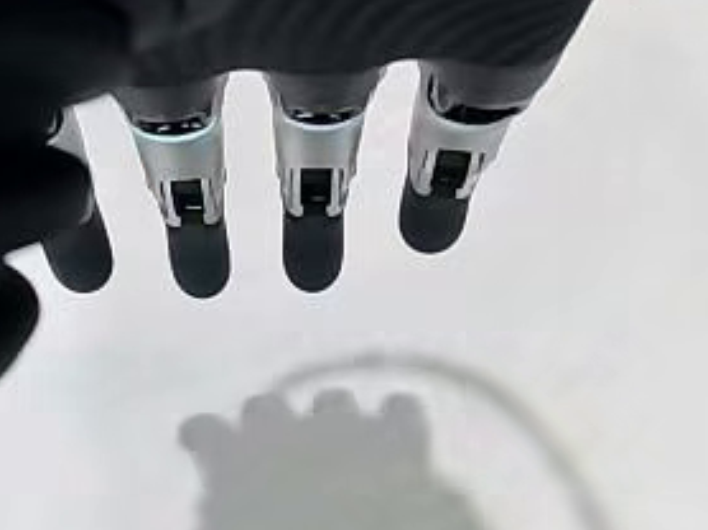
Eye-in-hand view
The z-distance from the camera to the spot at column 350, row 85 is 5 in.
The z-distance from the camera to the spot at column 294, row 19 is 3 in.
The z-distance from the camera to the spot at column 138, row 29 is 3 in.
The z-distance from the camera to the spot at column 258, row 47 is 3 in.
